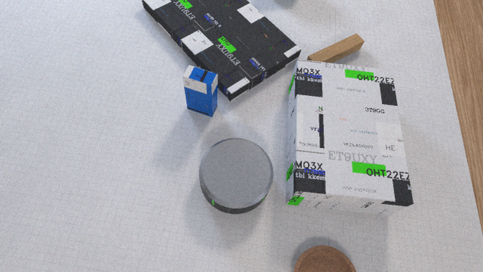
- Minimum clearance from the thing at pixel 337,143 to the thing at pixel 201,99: 98 mm
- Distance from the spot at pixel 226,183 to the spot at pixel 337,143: 133 mm
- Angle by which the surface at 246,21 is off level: 0 degrees
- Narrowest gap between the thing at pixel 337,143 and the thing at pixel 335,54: 26 mm
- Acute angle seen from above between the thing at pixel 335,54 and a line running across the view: 32 degrees
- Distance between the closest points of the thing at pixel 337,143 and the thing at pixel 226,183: 21 mm
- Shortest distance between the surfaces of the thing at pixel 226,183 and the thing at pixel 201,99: 50 mm
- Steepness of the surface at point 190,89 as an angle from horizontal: 90 degrees
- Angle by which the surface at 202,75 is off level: 0 degrees
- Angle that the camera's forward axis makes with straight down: 27 degrees
